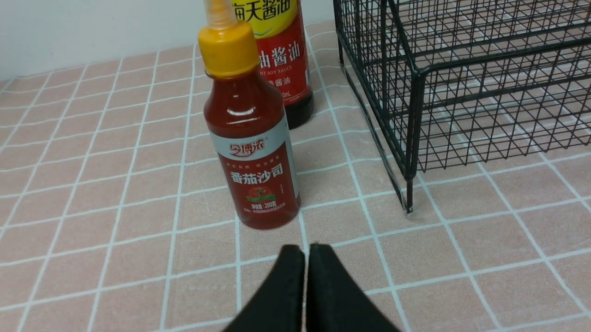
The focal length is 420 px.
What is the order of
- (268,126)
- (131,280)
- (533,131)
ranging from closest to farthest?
1. (268,126)
2. (131,280)
3. (533,131)

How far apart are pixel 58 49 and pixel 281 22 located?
36.5cm

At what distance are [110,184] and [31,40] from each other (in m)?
0.292

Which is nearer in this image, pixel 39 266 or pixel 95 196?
pixel 39 266

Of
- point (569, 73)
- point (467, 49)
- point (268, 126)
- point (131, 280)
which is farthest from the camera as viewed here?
point (467, 49)

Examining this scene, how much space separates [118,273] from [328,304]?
25.1 centimetres

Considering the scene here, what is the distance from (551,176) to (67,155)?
16.60 inches

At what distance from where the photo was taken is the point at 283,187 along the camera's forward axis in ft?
0.943

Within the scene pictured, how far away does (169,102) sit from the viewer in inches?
18.03

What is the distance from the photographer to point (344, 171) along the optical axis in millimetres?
342

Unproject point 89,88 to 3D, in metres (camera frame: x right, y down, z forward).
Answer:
(-0.251, -0.100, 0.506)

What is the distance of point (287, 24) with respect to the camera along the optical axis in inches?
12.95

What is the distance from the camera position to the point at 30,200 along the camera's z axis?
1.191ft

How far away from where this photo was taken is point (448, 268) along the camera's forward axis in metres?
0.263

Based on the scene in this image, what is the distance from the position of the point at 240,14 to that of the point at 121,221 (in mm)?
186

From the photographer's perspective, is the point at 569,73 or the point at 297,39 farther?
the point at 569,73

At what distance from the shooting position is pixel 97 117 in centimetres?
45.3

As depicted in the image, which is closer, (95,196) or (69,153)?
(95,196)

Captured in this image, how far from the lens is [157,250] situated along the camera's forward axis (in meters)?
0.303

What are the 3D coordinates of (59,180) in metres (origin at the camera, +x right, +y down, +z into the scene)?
(-0.215, 0.009, 0.379)

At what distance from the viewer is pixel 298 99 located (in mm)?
379

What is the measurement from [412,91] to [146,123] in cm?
29.9

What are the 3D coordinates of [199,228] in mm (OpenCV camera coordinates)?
(-74, 44, 314)
